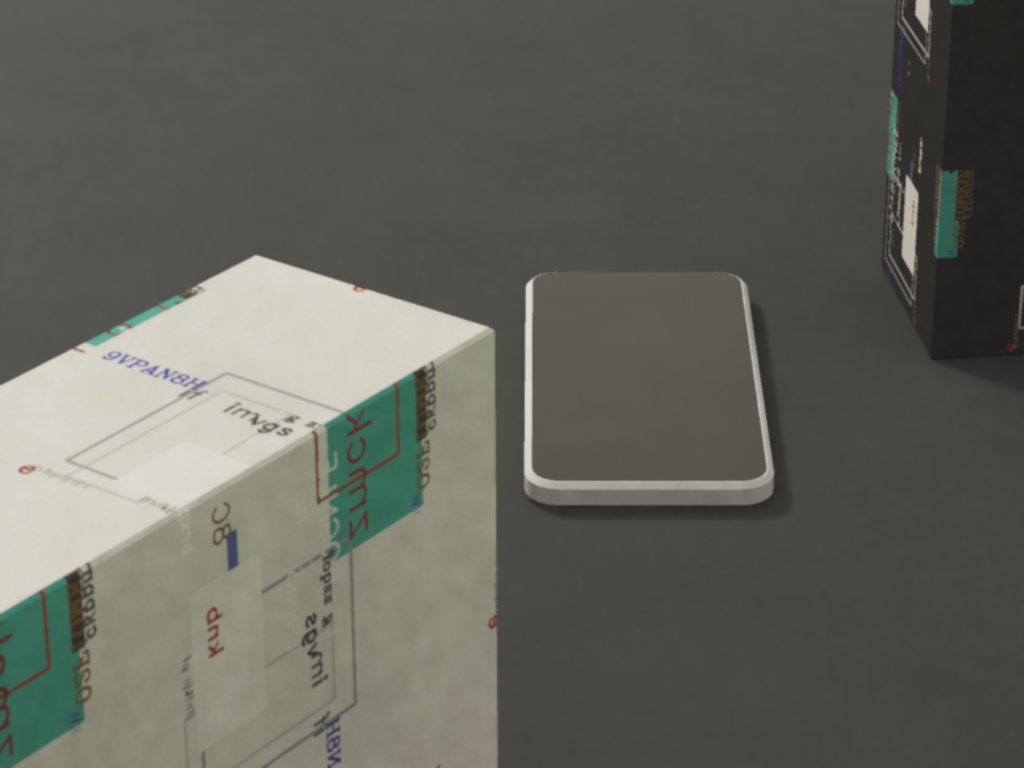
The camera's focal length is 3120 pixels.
What depth would a depth sensor at the camera report for the phone at (x=643, y=392)? The camera sees the phone at (x=643, y=392) at a depth of 36.0 in.
What is the depth value of the spot at (x=836, y=439)? Looking through the camera, the spot at (x=836, y=439) is about 35.7 in away.
Depth ordering question: the spot at (x=703, y=390) in front of the spot at (x=384, y=733) relative to the camera? No
How far away from the viewer does the spot at (x=941, y=688) sit? From the viewpoint of this photo, the spot at (x=941, y=688) is 30.9 in away.
Can you measure the phone at (x=643, y=392) to the spot at (x=836, y=439)? The phone at (x=643, y=392) and the spot at (x=836, y=439) sit about 2.3 in from each other.
